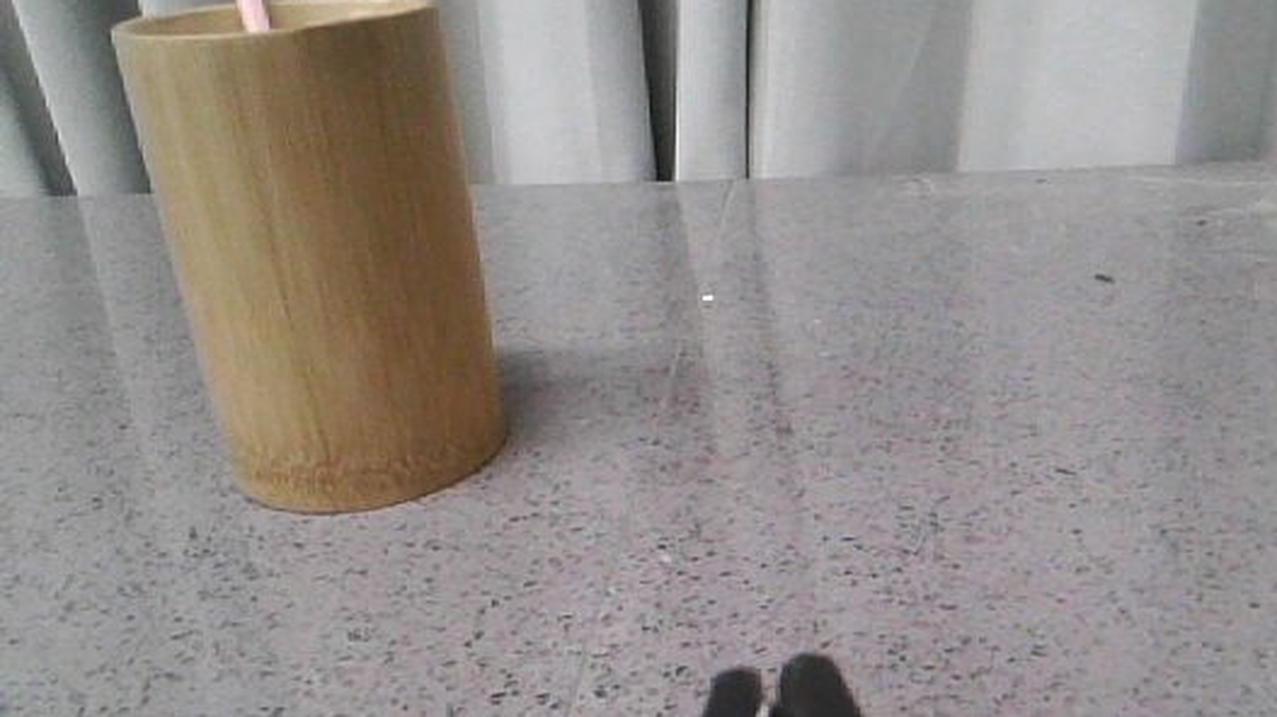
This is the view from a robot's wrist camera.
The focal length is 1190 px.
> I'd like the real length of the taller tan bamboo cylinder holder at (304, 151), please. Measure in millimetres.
Estimated 148 millimeters.
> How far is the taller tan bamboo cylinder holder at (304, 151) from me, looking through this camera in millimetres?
Approximately 290 millimeters.
